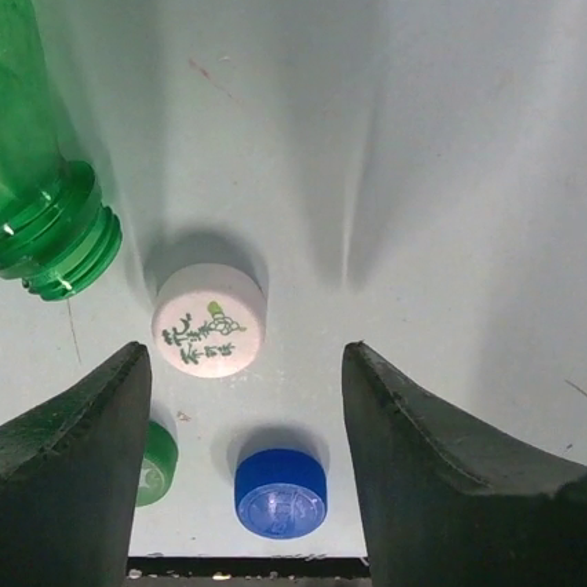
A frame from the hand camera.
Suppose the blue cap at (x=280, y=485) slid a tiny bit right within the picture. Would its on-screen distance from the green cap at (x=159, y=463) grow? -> Yes.
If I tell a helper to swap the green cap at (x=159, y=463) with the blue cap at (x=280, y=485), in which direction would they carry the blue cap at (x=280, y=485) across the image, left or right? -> Left.
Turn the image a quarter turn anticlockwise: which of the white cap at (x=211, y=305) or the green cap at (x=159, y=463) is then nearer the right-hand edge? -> The green cap.
